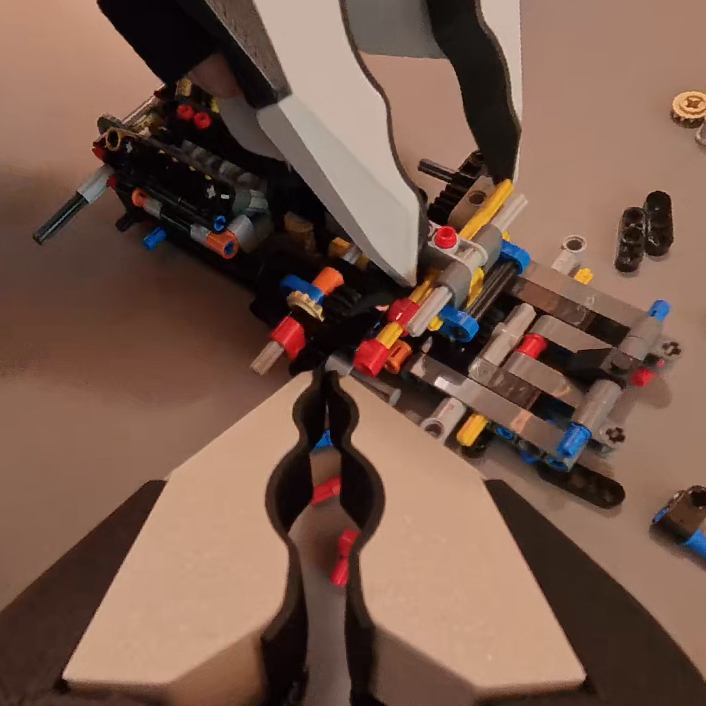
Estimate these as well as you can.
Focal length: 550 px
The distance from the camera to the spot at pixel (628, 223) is 19.3 cm.
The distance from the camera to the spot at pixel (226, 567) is 7.3 cm.
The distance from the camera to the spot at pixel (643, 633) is 6.7 cm.
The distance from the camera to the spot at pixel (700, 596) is 13.7 cm.
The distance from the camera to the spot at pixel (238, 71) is 12.1 cm.
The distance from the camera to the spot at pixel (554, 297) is 17.2 cm.
